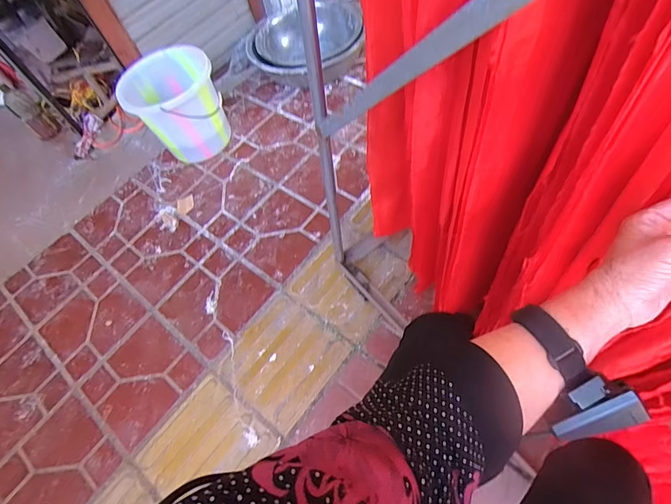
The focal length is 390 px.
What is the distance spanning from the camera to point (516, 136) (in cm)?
46.4

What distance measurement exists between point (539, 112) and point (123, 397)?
1273 millimetres

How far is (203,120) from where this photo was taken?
1.524 m

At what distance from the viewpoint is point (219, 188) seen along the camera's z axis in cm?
156.6

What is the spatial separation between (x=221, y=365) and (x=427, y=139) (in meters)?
0.916

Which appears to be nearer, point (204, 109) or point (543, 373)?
point (543, 373)

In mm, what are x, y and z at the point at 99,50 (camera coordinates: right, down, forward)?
(-1114, -950, 1816)

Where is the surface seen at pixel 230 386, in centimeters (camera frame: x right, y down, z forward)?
(-30.4, 38.8, 111.4)

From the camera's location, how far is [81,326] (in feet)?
4.416

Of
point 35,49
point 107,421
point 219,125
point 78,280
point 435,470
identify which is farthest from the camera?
point 35,49

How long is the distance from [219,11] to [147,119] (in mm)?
649

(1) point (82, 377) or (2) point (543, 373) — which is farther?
(1) point (82, 377)

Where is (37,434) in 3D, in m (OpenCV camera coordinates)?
(-0.874, 0.536, 1.131)

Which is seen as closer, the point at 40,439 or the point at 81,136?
the point at 40,439

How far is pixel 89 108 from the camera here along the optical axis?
188.7cm

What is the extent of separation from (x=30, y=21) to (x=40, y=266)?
5.054 feet

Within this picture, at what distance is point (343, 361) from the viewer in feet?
3.605

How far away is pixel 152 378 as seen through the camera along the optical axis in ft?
3.851

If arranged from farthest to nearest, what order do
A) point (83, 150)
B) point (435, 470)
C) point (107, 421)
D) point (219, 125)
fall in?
point (83, 150) → point (219, 125) → point (107, 421) → point (435, 470)

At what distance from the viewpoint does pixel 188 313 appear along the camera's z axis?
1256 millimetres

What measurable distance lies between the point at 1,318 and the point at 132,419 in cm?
73.5

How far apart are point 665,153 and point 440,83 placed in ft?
0.842

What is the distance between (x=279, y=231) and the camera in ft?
4.595
